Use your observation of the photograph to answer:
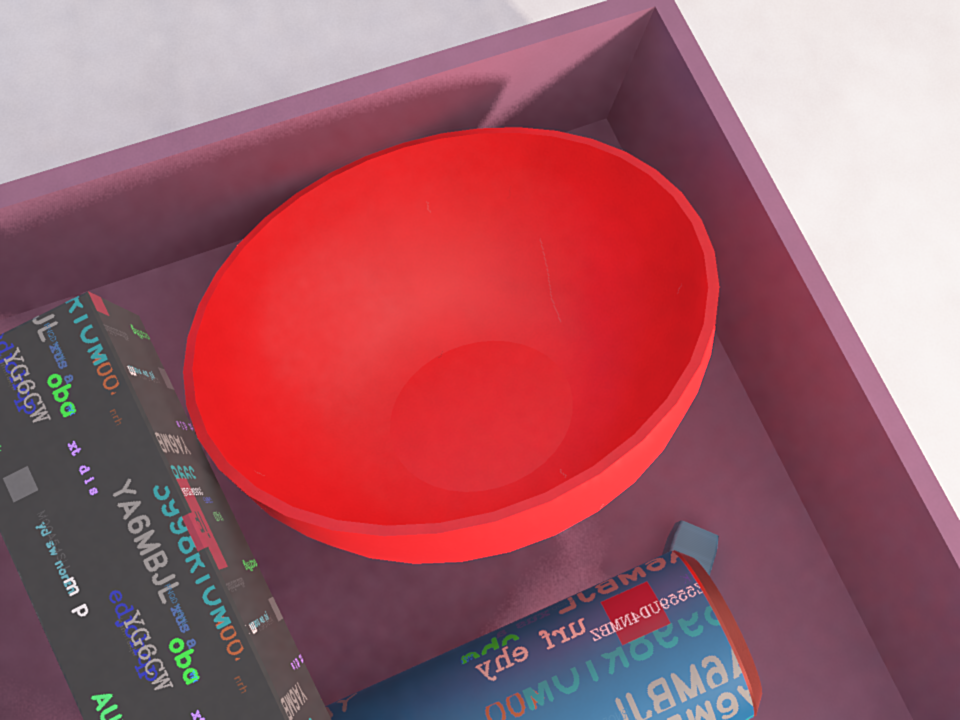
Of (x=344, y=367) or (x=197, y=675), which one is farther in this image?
(x=344, y=367)

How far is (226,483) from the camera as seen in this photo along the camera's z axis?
1.099 ft

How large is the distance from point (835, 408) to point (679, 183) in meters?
0.102

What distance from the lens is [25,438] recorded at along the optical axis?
23.5 cm

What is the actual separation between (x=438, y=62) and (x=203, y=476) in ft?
0.501

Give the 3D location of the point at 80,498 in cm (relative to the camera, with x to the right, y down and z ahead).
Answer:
(-9.8, 3.4, 23.3)

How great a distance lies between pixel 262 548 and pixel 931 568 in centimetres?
21.8

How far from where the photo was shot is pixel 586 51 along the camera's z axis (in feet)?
1.104

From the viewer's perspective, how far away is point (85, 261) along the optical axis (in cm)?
33.0

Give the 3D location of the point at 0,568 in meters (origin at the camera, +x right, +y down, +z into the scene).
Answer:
(-0.161, 0.070, 0.319)

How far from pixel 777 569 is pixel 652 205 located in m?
0.142

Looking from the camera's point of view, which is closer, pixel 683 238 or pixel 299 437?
pixel 683 238

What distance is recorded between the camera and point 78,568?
0.231 metres

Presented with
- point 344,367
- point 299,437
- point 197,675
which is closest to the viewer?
point 197,675

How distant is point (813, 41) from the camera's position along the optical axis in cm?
42.2

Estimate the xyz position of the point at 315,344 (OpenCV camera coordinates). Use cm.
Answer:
(-5.9, -0.6, 34.3)

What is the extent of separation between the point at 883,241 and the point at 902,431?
0.133 metres

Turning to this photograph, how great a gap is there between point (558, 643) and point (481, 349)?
0.117m

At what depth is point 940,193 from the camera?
0.406 m

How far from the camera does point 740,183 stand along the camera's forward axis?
316 millimetres

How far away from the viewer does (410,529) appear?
0.775 feet

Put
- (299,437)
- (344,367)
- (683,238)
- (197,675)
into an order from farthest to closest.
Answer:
1. (344,367)
2. (299,437)
3. (683,238)
4. (197,675)
